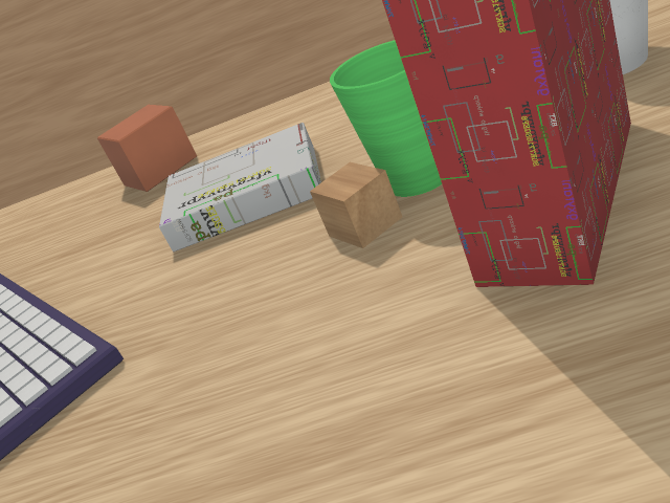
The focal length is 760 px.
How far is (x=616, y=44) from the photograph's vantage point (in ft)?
1.575

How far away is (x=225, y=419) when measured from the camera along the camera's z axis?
41.2 cm

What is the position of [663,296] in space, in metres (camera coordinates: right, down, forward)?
(0.158, 0.021, 0.375)

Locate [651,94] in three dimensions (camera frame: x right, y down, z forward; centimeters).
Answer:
(21.7, -10.8, 53.5)

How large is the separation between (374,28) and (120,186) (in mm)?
524

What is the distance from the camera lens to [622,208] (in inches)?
17.42

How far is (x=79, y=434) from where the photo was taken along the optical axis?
448mm

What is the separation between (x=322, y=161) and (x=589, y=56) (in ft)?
0.877

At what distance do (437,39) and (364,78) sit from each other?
201 mm

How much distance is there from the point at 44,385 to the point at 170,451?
11.7 cm

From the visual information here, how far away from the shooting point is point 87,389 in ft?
1.583

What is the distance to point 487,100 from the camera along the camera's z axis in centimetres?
35.5

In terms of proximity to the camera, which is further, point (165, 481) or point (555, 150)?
point (165, 481)

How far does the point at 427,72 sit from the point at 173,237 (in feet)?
0.975

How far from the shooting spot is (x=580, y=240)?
15.10 inches

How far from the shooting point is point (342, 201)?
486 mm

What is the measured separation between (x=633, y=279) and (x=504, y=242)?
0.066m

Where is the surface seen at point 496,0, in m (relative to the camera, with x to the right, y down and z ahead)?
(0.068, -0.105, 0.325)

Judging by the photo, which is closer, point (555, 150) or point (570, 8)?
point (555, 150)

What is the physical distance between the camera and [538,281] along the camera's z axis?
1.344 feet
